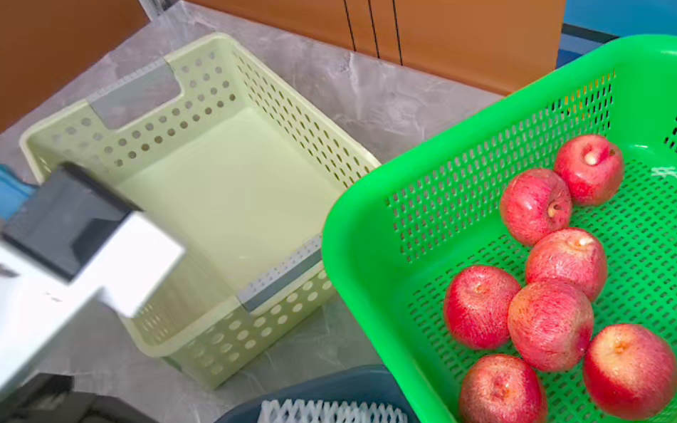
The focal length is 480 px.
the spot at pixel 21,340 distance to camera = 17.9 cm
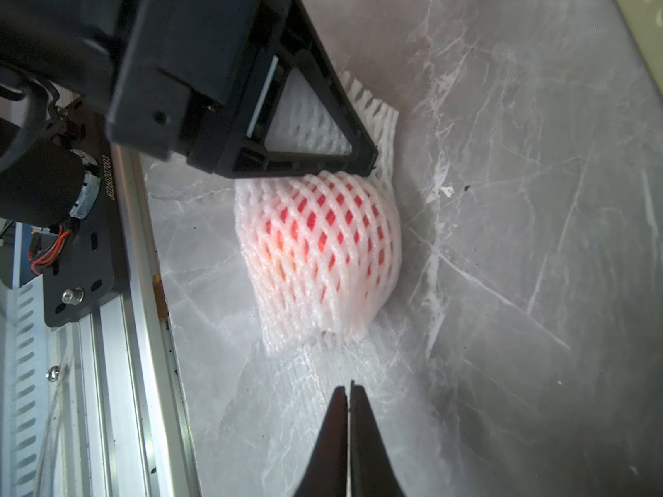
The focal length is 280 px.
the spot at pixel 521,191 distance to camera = 14.5 cm
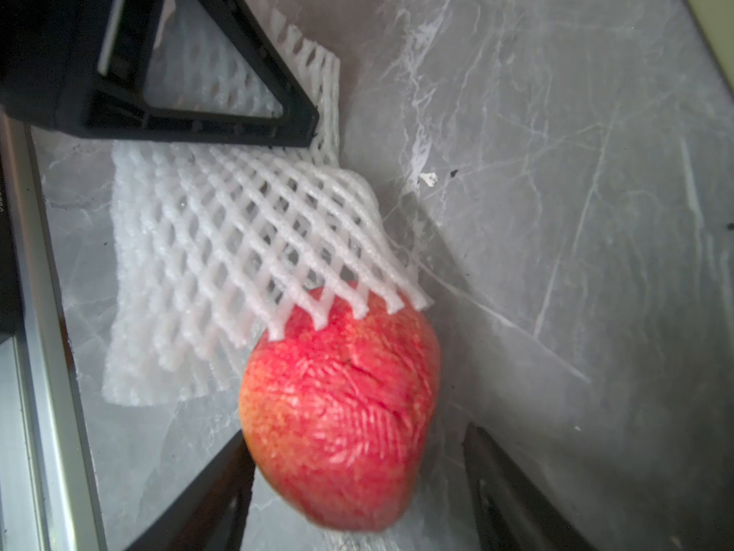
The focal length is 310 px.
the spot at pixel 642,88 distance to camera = 12.3 cm
